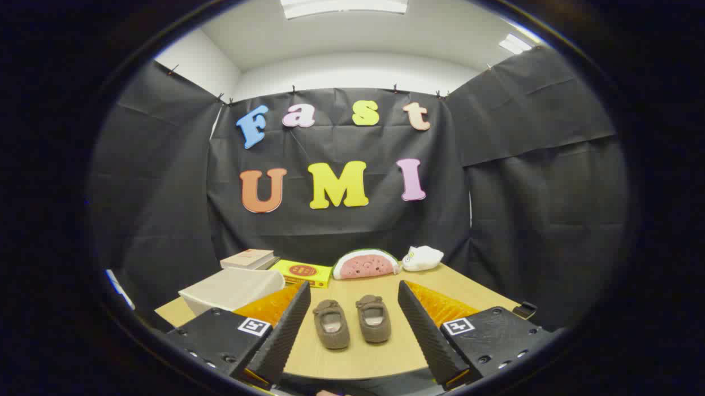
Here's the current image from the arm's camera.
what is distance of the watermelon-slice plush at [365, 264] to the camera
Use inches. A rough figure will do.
~30 in.

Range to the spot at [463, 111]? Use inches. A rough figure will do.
~40 in.

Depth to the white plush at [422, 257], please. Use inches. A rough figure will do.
~29 in.

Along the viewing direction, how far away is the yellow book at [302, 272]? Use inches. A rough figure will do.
~28 in.

